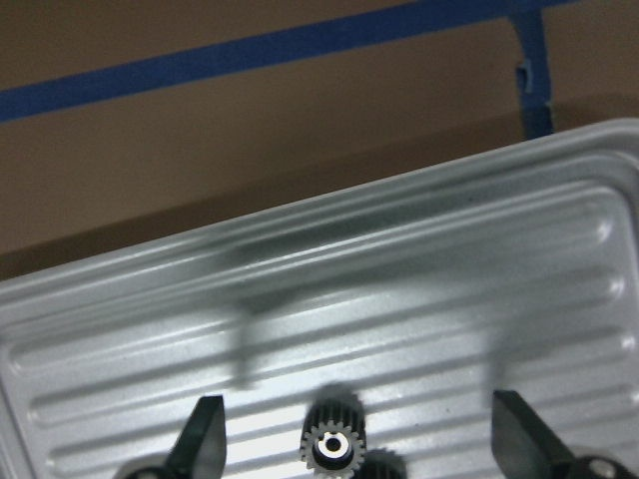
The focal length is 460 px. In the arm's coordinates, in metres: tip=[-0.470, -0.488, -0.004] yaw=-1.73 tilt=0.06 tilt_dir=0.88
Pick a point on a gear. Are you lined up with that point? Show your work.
Gear: pixel (333, 439)
Going straight down, the gripper lands at: (355, 406)
Offset right in the picture: about -0.008 m
Offset up in the picture: about -0.007 m
Picture right, in the arm's axes = (cos(yaw), sin(yaw)) = (cos(-1.73), sin(-1.73)) = (-0.159, -0.987)
Picture up, in the arm's axes = (-sin(yaw), cos(yaw)) = (0.987, -0.159)
Move = offset right * picture right + offset up * picture up = -0.008 * (-0.159, -0.987) + (-0.007) * (0.987, -0.159) = (-0.006, 0.009) m
Goal = tip + move = (-0.470, -0.488) + (-0.006, 0.009) = (-0.476, -0.479) m
Distance to move = sqrt((-0.006)^2 + 0.009^2) = 0.011 m
Lined up (within 0.02 m)? 0.011 < 0.02, so yes
